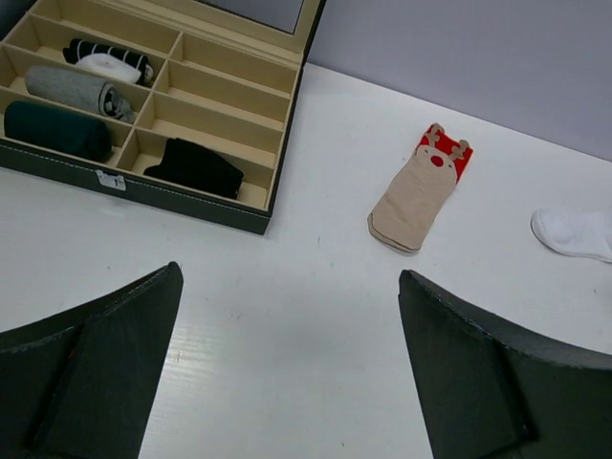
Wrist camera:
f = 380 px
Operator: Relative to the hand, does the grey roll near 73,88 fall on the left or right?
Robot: left
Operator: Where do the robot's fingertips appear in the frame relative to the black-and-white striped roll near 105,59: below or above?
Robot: below
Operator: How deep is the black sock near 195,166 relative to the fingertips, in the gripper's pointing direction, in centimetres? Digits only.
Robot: 23.1
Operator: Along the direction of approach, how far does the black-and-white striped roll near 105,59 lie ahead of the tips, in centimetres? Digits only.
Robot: 34.5
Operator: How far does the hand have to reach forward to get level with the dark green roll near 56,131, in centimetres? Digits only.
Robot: 23.2
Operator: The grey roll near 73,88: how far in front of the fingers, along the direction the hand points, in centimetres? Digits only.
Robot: 28.6
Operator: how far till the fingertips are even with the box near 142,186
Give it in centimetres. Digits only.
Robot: 20.1
